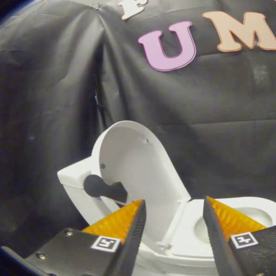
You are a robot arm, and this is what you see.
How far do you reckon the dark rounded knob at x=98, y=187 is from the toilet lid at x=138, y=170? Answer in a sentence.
The actual distance between the dark rounded knob at x=98, y=187 and the toilet lid at x=138, y=170 is close to 205 millimetres.
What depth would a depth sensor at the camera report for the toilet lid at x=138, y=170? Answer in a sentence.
In this image, the depth of the toilet lid at x=138, y=170 is roughly 445 millimetres.
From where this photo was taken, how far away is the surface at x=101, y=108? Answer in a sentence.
The camera is separated from the surface at x=101, y=108 by 817 millimetres.
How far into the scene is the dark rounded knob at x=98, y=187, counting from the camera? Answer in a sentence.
The range from the camera to the dark rounded knob at x=98, y=187 is 253 millimetres.
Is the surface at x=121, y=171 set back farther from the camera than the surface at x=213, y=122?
No
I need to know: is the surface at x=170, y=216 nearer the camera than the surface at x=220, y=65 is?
Yes
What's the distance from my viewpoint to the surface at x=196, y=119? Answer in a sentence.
The depth at the surface at x=196, y=119 is 659 millimetres.
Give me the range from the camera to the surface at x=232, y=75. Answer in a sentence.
Seen from the camera, the surface at x=232, y=75 lies at a depth of 521 millimetres.
